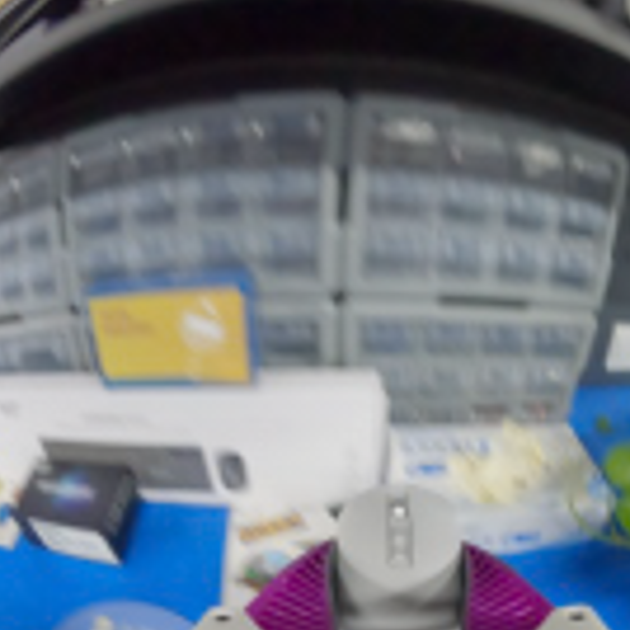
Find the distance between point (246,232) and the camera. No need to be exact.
36 cm
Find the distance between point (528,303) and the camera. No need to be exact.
38 cm
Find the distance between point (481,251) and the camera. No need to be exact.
36 cm
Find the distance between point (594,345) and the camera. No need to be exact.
55 cm
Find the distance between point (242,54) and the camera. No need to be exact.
40 cm
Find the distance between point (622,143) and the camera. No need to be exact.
43 cm
